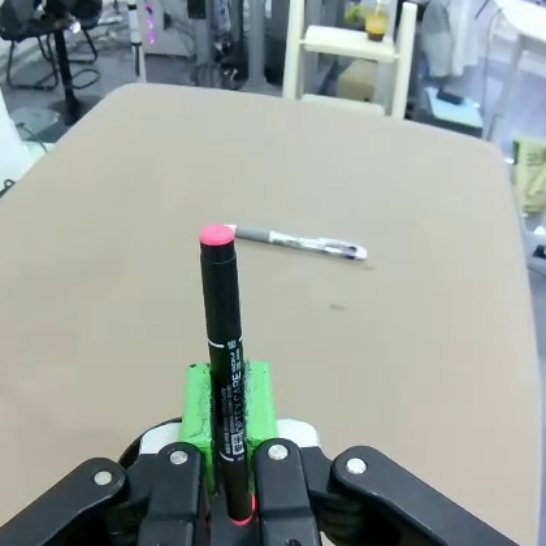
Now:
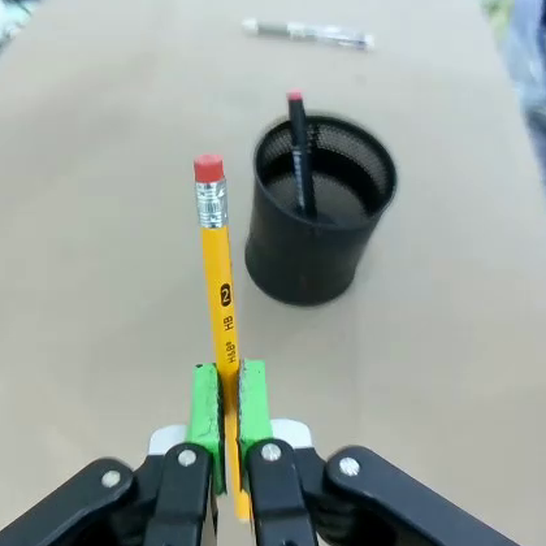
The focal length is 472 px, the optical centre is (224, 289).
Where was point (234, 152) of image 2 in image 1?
[169, 396]
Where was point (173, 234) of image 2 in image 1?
hidden
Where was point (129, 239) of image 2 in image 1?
[39, 480]
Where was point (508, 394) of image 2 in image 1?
out of view
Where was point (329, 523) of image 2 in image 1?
on the gripper
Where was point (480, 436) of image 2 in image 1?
out of view
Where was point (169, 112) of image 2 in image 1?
[115, 332]
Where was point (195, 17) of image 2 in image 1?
[177, 206]
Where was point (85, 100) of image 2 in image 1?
[39, 300]
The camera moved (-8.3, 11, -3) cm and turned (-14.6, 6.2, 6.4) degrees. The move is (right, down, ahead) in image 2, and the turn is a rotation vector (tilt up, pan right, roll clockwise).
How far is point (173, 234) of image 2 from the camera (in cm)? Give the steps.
Same point in image 1: hidden, so can't triangulate
Depth by eye ≈ 34.4 cm
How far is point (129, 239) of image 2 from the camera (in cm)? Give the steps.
Same point in image 1: (39, 480)
Lens distortion: too large to triangulate
Depth by eye ≈ 34.2 cm
